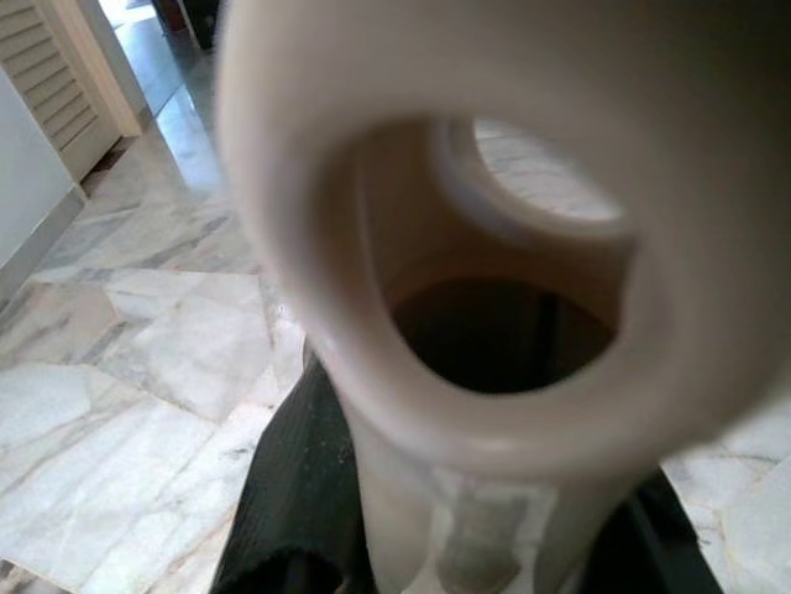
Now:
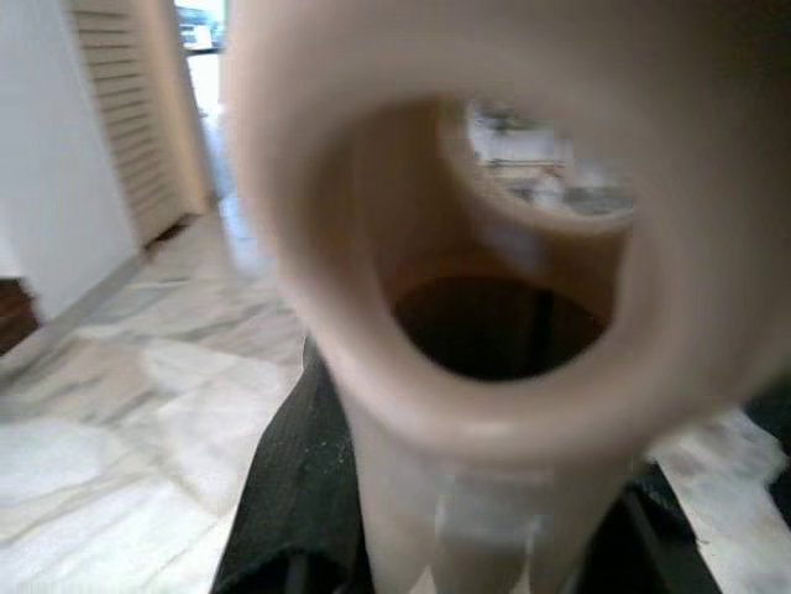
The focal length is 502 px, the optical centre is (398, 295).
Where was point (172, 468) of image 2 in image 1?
[162, 389]
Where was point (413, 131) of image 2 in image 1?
moved
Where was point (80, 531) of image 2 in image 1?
[86, 460]
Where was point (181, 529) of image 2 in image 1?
[183, 440]
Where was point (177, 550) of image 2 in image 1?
[184, 459]
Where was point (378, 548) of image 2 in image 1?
moved
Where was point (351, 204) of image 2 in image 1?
moved
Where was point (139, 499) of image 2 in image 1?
[136, 422]
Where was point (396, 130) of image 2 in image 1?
moved
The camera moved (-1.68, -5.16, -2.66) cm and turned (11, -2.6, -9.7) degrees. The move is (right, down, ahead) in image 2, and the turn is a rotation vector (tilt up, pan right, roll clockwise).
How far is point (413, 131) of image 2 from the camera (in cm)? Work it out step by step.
In image 1: it moved, so can't triangulate
Depth ≈ 6.3 cm
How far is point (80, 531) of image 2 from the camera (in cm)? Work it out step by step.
In image 1: (86, 460)
Lens distortion: small
Corrected for the turn = (86, 460) rotated by (-11, 2.6, 9.7) degrees = (63, 510)
Disparity in y = 510 − 531 = -21 px
Pixels from centre = 510 − 295 = 215 px
Depth = (focal length × move down − pixels from centre × move ahead) ÷ disparity = (502 × (-5.16) − 215 × (-2.66)) ÷ (-21) = (-2590.32 − (-571.9)) ÷ (-21) = -2018.42 ÷ (-21) = 96.1 cm
